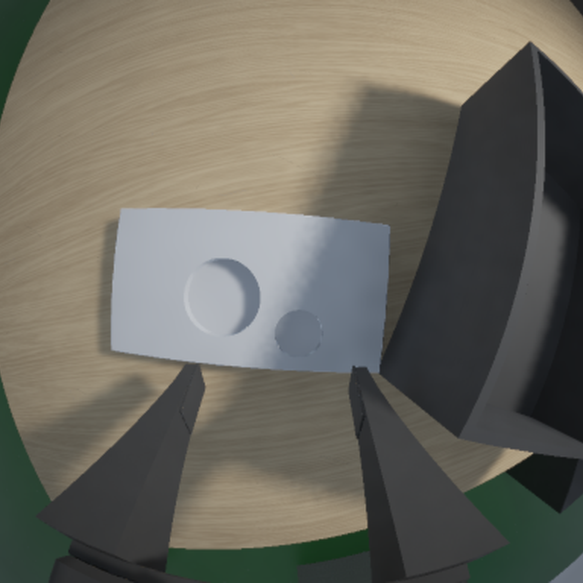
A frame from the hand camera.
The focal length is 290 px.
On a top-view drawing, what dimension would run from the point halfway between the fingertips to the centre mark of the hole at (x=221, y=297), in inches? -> 1.9
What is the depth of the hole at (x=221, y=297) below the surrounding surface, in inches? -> 0.3
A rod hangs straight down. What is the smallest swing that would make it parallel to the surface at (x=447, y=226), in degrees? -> 0
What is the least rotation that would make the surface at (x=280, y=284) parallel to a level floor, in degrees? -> 0
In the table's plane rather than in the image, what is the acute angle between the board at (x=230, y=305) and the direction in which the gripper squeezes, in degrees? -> 4
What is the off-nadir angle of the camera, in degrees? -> 3
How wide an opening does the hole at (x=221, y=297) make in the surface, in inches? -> 1.7
